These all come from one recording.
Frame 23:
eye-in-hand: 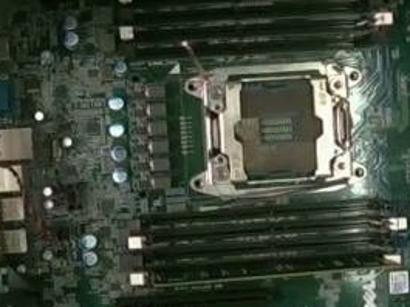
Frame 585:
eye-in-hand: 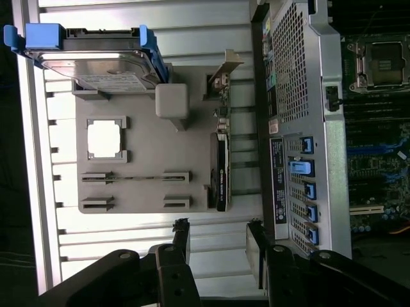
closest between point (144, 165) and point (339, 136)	point (339, 136)
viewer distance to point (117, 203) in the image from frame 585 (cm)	35.8
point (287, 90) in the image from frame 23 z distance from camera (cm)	35.7
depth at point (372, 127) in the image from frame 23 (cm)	36.6
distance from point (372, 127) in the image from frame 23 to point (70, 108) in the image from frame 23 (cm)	17.4
